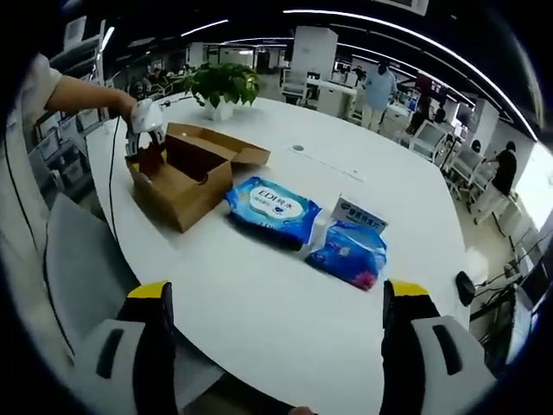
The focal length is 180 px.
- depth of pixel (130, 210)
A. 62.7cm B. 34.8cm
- B.
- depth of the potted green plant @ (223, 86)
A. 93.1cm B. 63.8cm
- B.
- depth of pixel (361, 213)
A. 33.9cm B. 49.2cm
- A.
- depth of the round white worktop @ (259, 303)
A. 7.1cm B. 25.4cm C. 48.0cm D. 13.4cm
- B.
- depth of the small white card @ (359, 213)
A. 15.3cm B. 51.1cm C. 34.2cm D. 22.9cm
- C.
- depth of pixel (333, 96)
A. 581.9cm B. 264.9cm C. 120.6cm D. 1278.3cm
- B.
